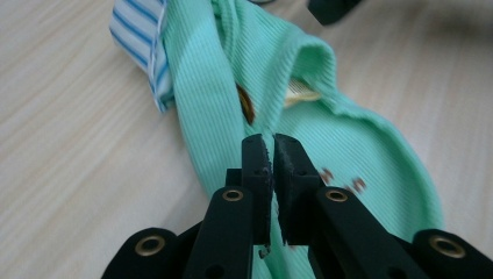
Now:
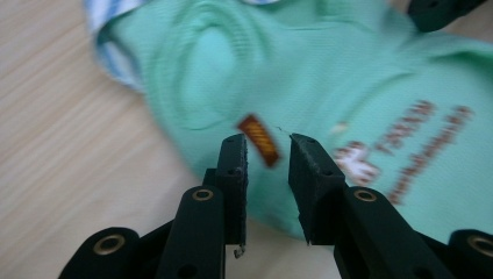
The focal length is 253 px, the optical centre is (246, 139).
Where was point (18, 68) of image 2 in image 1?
out of view
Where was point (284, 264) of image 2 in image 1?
out of view
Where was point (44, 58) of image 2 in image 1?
out of view
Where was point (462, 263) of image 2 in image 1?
on the gripper
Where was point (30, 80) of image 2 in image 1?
out of view
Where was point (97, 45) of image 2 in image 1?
moved
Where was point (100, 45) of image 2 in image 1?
moved
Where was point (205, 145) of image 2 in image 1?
hidden
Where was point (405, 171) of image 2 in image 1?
hidden
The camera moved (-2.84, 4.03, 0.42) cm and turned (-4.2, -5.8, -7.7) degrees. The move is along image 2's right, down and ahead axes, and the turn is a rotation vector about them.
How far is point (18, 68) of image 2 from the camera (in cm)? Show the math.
In image 1: out of view, so can't triangulate
Depth by eye ≈ 16.9 cm
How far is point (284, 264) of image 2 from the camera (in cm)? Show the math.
In image 1: out of view, so can't triangulate
Depth by eye ≈ 12.4 cm
